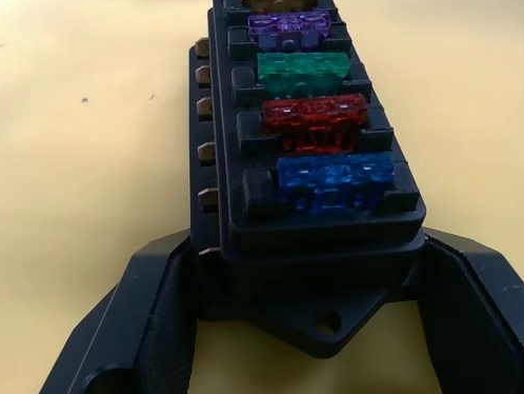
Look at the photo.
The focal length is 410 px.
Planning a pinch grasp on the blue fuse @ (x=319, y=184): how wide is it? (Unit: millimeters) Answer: 10 millimeters
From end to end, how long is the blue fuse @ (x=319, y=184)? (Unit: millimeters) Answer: 20 millimeters
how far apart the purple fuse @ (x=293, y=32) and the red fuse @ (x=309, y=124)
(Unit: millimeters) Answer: 35 millimeters
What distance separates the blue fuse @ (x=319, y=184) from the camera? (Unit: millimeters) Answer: 72 millimeters
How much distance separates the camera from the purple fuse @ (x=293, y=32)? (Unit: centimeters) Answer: 10.5 centimeters
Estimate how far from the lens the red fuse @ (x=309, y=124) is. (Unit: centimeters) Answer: 8.4 centimeters
